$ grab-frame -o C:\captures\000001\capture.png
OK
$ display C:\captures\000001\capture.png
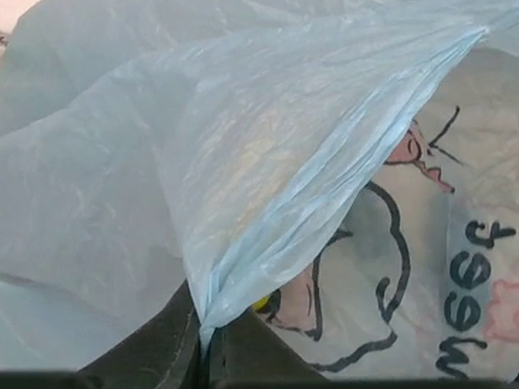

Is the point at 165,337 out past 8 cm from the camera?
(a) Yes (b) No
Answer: (a) Yes
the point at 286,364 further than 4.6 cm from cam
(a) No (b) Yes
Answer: (b) Yes
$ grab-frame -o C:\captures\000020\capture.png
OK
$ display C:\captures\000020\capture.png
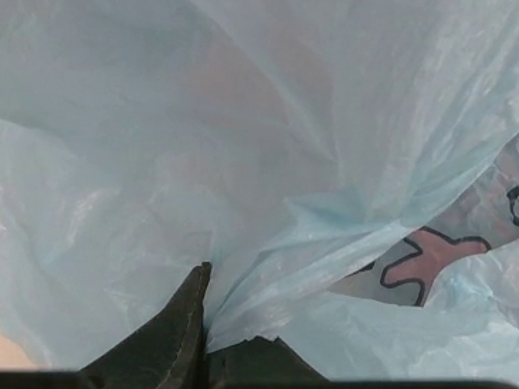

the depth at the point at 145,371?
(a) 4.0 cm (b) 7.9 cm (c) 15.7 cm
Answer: (b) 7.9 cm
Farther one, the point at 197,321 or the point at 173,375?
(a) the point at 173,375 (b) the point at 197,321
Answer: (b) the point at 197,321
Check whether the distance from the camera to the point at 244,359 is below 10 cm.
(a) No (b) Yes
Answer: (b) Yes
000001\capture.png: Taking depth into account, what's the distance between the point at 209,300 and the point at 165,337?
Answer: 1.6 cm
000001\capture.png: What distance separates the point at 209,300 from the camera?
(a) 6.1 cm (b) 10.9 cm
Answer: (b) 10.9 cm
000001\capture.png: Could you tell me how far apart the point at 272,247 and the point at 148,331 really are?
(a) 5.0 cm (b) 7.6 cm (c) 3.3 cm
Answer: (c) 3.3 cm
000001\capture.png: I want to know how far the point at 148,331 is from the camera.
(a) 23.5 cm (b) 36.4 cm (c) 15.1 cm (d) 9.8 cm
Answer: (d) 9.8 cm
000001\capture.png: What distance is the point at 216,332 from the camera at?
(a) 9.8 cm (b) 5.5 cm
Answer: (a) 9.8 cm
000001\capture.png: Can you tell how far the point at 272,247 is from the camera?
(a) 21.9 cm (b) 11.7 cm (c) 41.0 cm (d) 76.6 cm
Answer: (b) 11.7 cm
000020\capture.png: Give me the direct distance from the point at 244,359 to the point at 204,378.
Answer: 0.7 cm
